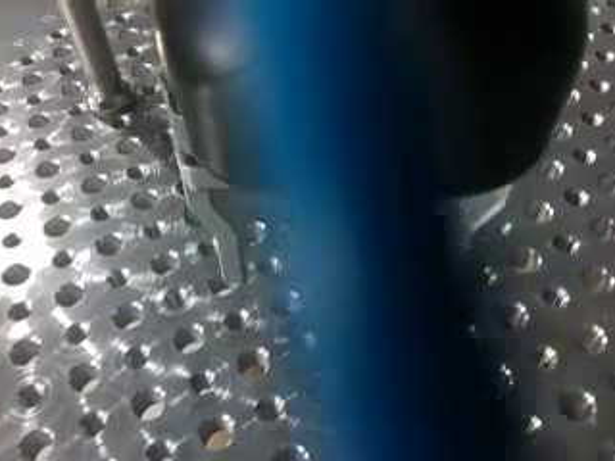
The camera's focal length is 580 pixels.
1. Of pixel 143,102 and pixel 604,367, which has the smaller depth? Reply in plain English.
Pixel 604,367, I think.
2. Of pixel 204,400 and pixel 43,241, which has the smaller depth? Reply in plain English.
Pixel 204,400, I think.
3. Of pixel 177,431 and pixel 45,300, which has the smaller depth? Reply in plain English.
Pixel 177,431, I think.
4. What is the depth value of pixel 16,371? Reply in plain English.
That's 6.2 inches.
5. How much distance lies between pixel 143,102 and pixel 204,400, point to point? Reply in plain English.
Approximately 5.0 inches.
6. What's the straight distance from pixel 16,371 over to pixel 604,367? Reply in plain English.
Estimated: 6.2 inches.
